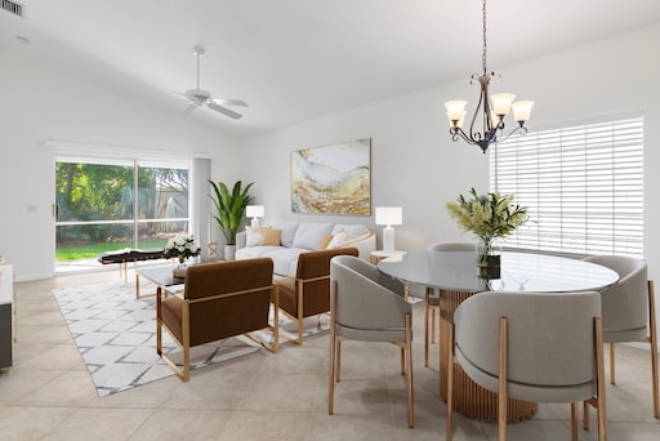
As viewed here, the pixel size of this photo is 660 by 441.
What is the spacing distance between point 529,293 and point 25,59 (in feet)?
23.6

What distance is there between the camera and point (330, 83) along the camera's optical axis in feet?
15.3

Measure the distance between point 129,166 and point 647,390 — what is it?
24.3 ft

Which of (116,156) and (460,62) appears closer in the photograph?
(460,62)

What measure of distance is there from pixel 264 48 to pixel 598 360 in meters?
3.97

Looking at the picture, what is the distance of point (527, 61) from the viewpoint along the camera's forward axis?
349 cm

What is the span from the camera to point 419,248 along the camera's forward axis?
4.59m

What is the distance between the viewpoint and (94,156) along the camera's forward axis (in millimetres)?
6313

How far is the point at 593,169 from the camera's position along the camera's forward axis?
3.19m

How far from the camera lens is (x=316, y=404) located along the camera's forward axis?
7.54ft

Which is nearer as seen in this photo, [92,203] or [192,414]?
[192,414]

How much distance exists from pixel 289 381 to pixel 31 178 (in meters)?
5.50

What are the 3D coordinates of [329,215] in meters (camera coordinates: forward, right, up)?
(5.92, 0.00, 0.08)

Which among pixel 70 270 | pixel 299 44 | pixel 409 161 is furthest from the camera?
pixel 70 270

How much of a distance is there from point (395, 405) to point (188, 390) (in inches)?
52.3

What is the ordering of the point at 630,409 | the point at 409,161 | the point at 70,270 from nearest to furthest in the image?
the point at 630,409 → the point at 409,161 → the point at 70,270

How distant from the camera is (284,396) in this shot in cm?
239

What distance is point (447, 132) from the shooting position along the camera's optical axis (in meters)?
4.19

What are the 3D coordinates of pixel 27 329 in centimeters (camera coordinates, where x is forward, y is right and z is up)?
(370, -289, -103)

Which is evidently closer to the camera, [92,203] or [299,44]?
[299,44]

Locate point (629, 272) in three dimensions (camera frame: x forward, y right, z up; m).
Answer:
(2.28, 1.86, -0.32)

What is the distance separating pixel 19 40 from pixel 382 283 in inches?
231

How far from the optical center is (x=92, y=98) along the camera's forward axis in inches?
240
